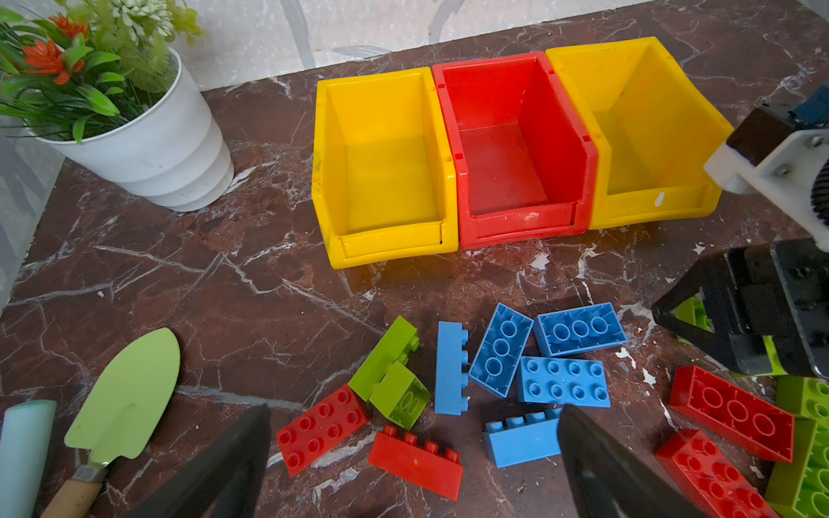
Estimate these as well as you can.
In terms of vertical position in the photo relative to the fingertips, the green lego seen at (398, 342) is further up.
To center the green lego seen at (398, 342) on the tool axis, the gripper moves 0.009 m to the left and 0.074 m down.
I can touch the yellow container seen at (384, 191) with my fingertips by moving 0.029 m to the left, 0.002 m up and 0.271 m forward.
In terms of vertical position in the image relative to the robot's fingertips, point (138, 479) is further down.
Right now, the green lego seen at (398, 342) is 0.140 m from the gripper tips.
